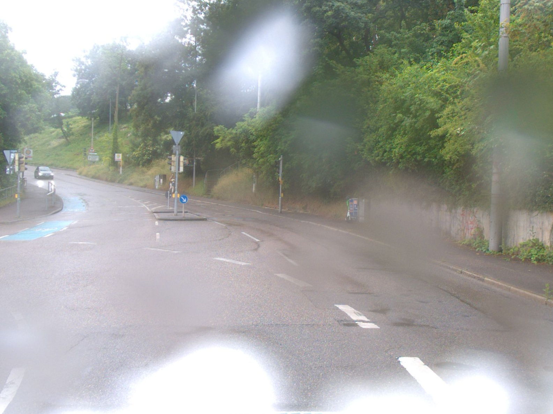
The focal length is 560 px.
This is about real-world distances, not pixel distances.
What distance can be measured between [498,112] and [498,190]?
7.91ft

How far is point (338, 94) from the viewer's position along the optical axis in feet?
87.7

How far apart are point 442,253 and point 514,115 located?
3938mm

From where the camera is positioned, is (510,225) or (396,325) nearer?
(396,325)

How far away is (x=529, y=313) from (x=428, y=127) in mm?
12019

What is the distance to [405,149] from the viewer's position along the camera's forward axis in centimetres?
1908

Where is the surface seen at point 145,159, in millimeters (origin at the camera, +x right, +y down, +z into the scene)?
(-15731, -5451, 67280)

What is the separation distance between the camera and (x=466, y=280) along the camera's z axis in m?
11.0

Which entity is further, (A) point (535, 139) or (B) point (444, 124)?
(B) point (444, 124)

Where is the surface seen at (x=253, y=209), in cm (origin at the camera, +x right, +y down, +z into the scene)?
(-148, 19, 3600)

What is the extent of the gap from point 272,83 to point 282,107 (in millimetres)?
1889

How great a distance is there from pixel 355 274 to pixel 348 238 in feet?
26.8

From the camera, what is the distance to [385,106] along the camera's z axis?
67.5ft

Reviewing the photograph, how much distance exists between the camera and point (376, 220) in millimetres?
26079

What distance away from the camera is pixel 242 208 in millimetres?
37505

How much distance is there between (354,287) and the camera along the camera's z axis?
10.1 m

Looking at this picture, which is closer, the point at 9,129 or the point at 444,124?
the point at 444,124

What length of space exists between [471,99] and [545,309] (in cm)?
955

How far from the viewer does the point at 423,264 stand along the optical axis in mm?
13401

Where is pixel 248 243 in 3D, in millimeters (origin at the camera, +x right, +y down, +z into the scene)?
(-900, 1085, 17851)

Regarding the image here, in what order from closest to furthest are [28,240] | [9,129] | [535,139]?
[535,139]
[28,240]
[9,129]

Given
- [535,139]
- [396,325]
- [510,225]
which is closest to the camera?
[396,325]

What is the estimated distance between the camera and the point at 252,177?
138 feet
